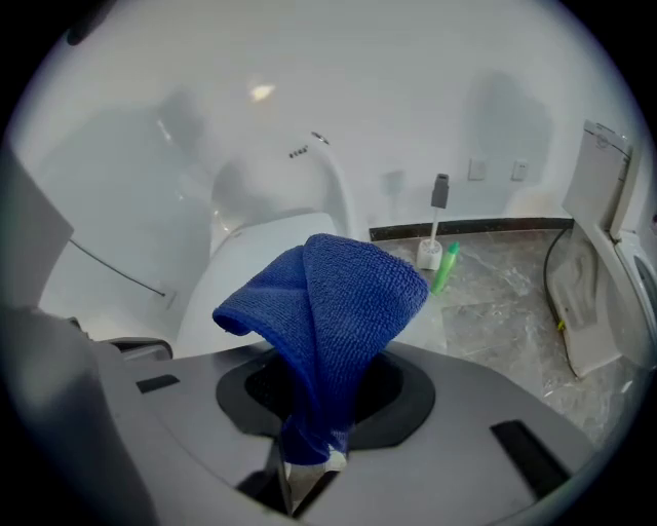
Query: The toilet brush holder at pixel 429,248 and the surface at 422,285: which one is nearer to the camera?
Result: surface at 422,285
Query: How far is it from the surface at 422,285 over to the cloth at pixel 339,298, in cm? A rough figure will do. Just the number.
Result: 4
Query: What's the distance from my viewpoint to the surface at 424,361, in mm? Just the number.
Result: 61
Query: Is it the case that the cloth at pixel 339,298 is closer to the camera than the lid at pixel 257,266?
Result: Yes
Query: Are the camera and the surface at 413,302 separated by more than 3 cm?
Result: Yes
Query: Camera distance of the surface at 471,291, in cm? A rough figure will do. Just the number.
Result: 53
